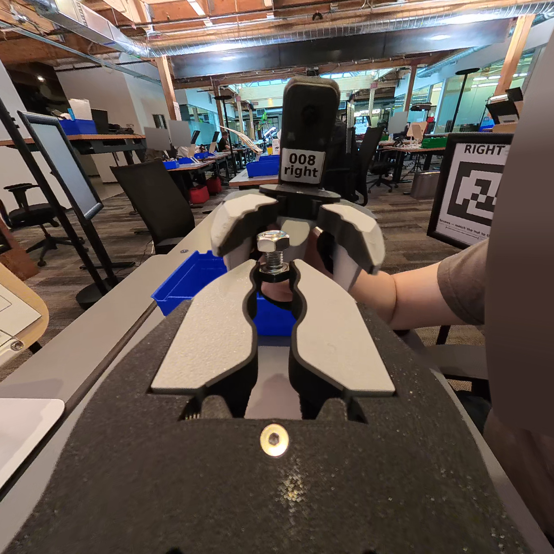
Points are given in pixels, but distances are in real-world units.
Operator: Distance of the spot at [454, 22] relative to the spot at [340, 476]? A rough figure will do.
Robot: About 271 in
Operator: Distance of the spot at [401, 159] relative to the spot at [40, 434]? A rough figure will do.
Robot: About 215 in
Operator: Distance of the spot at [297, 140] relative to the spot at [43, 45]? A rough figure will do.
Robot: About 306 in
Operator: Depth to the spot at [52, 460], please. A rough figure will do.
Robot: About 12 in
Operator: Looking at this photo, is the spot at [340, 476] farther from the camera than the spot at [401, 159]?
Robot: No
